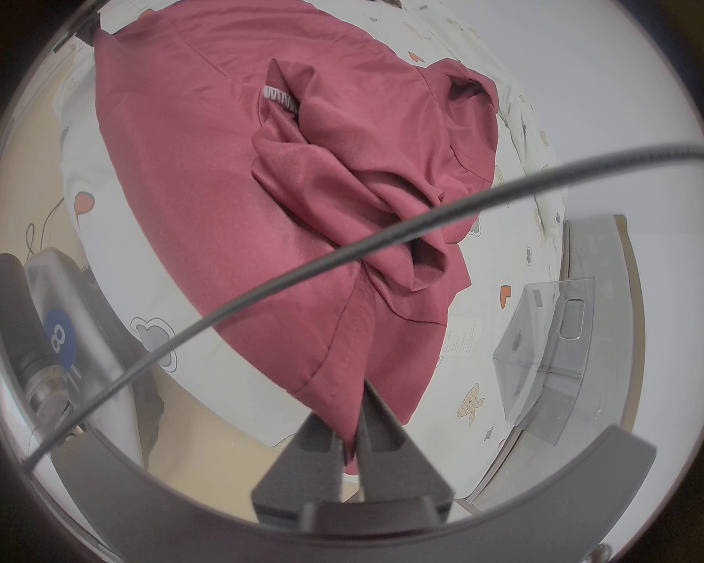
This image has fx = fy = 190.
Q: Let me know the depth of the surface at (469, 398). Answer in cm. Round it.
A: Somewhere near 23 centimetres.
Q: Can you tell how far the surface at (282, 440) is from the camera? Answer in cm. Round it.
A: Depth: 13 centimetres.
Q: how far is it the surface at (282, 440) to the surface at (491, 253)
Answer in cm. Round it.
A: Around 35 centimetres.
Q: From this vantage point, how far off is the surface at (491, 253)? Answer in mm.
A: It's 252 millimetres away.
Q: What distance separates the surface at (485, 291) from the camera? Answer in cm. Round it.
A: I'd estimate 24 centimetres.
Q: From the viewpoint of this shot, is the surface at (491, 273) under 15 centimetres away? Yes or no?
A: No
